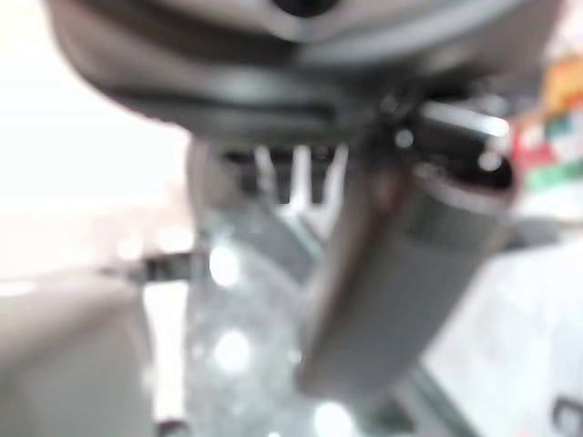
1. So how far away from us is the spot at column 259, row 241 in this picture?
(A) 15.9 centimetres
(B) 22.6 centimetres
B
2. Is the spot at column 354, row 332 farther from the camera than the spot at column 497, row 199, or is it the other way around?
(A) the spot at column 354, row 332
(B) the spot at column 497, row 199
A
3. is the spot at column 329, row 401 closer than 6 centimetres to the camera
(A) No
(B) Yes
A
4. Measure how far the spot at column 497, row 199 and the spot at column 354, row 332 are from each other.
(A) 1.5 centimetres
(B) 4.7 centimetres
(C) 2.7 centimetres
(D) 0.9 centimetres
B
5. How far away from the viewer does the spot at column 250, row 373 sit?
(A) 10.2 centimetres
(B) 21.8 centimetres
B
